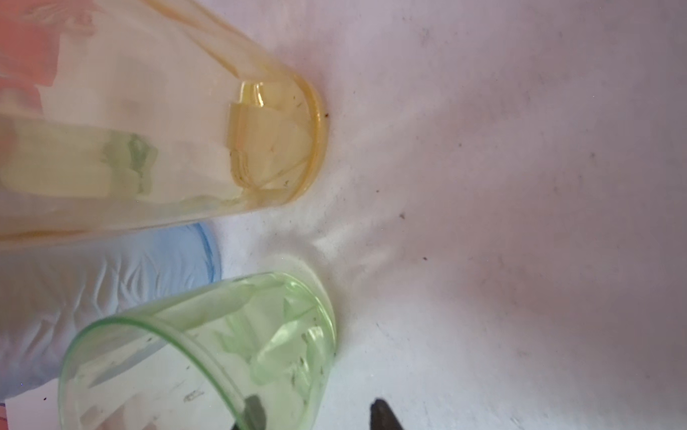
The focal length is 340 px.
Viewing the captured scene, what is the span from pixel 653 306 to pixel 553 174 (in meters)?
0.040

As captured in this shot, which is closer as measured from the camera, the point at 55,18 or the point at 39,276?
the point at 55,18

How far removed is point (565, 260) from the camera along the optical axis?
0.106m

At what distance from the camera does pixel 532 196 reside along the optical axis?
0.110 metres

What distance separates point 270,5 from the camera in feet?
0.537

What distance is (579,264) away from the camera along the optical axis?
104mm

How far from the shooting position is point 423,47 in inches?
4.96

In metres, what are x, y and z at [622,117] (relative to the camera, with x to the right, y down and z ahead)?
(0.074, -0.024, 0.099)

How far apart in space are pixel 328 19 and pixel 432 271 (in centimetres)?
10.7

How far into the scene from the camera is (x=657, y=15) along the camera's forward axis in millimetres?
96

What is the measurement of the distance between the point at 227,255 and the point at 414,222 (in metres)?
0.110

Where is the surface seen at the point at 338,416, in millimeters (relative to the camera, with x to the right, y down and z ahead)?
(-3, 85, 149)

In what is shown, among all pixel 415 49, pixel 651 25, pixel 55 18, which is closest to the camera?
pixel 55 18

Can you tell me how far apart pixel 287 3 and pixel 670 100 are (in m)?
0.142

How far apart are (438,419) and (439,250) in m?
0.058

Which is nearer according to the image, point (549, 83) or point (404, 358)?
point (549, 83)

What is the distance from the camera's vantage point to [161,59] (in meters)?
0.076

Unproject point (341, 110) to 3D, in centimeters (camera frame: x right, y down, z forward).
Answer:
(-0.2, -4.1, 14.4)

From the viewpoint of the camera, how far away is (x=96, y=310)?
129 mm

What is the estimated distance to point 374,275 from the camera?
0.454ft

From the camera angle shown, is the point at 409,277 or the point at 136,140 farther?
the point at 409,277

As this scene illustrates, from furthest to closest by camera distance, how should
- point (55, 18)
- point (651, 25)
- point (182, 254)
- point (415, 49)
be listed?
1. point (182, 254)
2. point (415, 49)
3. point (651, 25)
4. point (55, 18)
